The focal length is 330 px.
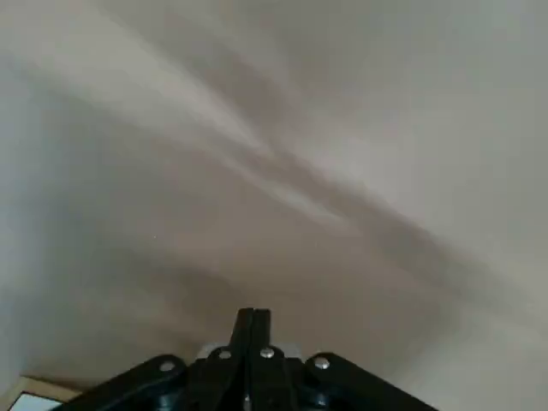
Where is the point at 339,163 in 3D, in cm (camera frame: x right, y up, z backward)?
(3.7, 2.6, -19.3)

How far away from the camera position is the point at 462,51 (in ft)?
0.534

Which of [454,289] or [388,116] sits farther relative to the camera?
[454,289]

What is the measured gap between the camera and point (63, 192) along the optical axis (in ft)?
0.680

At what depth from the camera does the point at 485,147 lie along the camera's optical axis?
186 millimetres

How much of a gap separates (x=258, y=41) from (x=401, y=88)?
0.077 metres

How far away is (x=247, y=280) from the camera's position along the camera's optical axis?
23.7 cm

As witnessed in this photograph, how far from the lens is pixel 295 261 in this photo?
0.228 m

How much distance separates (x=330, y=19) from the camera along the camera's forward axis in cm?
15.8

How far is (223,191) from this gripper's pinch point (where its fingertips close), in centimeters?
8.4

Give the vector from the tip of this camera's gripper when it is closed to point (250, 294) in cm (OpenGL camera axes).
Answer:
(-1.0, -1.0, -8.8)

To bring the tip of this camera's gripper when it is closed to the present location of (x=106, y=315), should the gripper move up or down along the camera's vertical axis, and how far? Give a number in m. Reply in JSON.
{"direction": "down", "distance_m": 0.031}

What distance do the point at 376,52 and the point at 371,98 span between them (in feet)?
0.072

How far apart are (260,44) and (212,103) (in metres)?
0.039

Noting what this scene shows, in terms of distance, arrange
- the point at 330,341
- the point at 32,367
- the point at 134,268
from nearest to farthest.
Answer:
the point at 134,268, the point at 330,341, the point at 32,367

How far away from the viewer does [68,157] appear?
0.643 feet

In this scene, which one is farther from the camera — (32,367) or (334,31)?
(32,367)

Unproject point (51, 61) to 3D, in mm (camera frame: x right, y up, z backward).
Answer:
(-116, 76, -171)

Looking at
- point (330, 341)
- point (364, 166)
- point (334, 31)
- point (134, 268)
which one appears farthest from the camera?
point (330, 341)

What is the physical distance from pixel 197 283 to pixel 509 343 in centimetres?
24.9

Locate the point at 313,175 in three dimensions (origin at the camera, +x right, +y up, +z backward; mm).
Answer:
(23, 19, -197)

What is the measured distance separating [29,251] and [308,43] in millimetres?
230

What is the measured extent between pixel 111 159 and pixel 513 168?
0.235 meters

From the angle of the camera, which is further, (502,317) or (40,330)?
(40,330)

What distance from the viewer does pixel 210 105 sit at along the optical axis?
17.9cm

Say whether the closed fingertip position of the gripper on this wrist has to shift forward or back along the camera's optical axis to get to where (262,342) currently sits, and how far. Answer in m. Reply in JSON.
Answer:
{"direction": "back", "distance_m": 0.037}

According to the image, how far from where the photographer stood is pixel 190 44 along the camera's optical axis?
0.165 m
